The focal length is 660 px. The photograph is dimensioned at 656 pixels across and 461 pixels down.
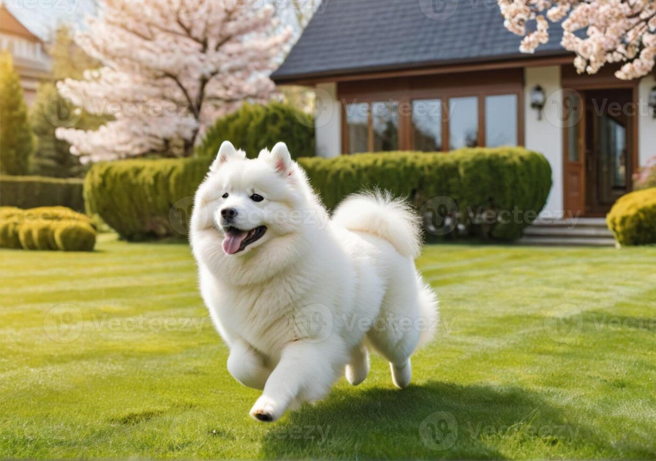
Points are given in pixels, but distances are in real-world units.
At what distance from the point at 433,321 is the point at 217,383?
5.31ft

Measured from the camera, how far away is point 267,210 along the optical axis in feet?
11.9

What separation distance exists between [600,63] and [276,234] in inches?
284

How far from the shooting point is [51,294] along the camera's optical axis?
9.13m

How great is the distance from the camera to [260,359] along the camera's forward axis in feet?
12.1

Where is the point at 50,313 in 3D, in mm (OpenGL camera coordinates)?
(-3208, -966, -7660)

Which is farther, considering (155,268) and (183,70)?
(183,70)

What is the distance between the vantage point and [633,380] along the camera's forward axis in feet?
14.7

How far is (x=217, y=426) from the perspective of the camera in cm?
368

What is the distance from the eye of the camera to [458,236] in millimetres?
14438

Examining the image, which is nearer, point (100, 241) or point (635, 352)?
point (635, 352)

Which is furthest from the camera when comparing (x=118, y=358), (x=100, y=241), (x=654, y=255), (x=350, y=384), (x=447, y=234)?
(x=100, y=241)

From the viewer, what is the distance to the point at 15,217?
1683 cm

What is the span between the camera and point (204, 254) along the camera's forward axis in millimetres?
3721

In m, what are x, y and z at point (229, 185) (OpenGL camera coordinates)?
(-0.55, 0.25, -3.69)

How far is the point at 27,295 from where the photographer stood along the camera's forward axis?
9086 mm

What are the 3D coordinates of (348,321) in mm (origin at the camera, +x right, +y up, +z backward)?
(117, -518, -3789)

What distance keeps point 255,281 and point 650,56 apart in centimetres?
814

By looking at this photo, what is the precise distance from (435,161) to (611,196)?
589 centimetres

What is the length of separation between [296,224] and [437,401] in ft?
4.82

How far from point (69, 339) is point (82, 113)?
94.6 feet

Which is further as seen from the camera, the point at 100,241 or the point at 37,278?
the point at 100,241

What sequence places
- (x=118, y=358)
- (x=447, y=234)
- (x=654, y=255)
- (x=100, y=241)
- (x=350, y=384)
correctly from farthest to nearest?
(x=100, y=241) > (x=447, y=234) > (x=654, y=255) > (x=118, y=358) > (x=350, y=384)
